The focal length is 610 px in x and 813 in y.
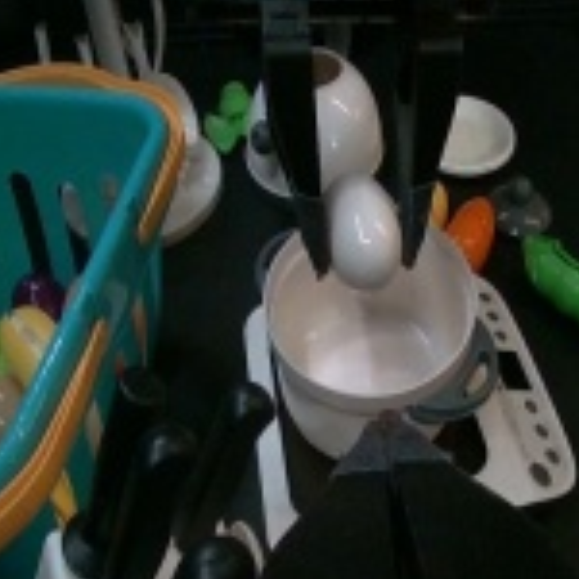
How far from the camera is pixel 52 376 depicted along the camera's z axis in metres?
0.249

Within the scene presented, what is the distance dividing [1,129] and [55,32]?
85mm

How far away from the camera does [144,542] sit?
0.172 metres

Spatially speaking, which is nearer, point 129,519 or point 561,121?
point 129,519

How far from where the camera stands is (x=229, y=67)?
672mm

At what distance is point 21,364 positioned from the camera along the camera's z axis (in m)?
0.366

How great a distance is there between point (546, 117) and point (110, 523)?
0.519 m

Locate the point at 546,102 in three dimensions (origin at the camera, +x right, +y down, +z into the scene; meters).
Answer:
(0.255, -0.141, 0.586)

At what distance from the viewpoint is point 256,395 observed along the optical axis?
19.9cm

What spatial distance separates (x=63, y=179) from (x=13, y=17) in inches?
17.78

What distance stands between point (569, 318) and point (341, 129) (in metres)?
0.208

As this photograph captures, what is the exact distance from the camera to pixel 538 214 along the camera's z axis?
478 millimetres

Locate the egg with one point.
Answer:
(364, 233)

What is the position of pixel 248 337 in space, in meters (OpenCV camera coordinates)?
(-0.027, 0.025, 0.420)

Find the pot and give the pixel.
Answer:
(360, 357)

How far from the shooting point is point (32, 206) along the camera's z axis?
42.4 cm

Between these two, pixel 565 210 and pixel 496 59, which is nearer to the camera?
pixel 565 210

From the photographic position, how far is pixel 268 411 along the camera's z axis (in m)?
0.199

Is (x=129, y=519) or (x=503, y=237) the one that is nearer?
(x=129, y=519)
